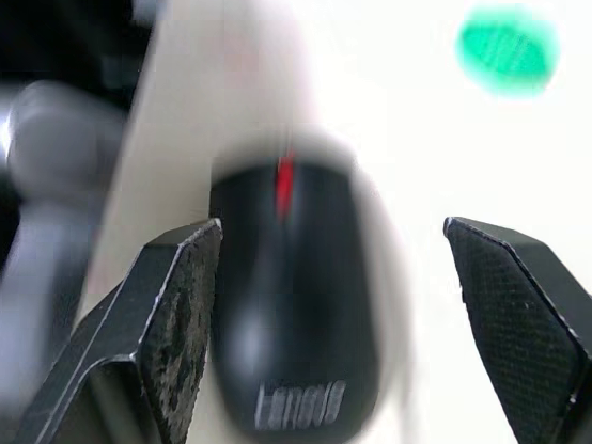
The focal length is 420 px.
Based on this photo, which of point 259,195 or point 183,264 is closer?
point 183,264

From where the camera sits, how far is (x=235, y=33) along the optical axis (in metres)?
0.21

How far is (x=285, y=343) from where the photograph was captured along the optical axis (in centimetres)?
14.0

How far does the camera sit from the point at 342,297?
0.496ft

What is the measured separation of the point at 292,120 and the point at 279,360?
0.11m

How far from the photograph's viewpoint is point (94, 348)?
0.06 metres

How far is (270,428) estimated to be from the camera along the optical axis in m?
0.14

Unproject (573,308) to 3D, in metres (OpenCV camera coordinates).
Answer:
(0.042, 0.013, 0.063)

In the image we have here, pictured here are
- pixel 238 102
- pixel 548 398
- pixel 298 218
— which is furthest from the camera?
pixel 238 102

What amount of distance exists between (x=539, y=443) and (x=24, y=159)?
336 mm

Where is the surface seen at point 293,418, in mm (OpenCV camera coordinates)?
(-1, 64, 139)

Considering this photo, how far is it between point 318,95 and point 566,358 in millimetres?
162

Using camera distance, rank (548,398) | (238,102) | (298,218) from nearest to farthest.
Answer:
(548,398), (298,218), (238,102)

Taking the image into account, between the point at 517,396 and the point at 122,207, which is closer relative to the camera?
the point at 517,396

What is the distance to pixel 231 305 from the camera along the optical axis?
0.481 ft

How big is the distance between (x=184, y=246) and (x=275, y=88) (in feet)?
0.47

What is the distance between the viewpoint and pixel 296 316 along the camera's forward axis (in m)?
0.14

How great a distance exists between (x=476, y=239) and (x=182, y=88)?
0.16 m

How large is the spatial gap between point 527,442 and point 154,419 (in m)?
0.06

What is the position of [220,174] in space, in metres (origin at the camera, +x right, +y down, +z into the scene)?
(-0.030, -0.019, 0.168)

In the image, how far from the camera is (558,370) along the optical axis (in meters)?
0.06

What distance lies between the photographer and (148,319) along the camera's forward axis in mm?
62

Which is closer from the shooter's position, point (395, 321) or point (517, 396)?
point (517, 396)
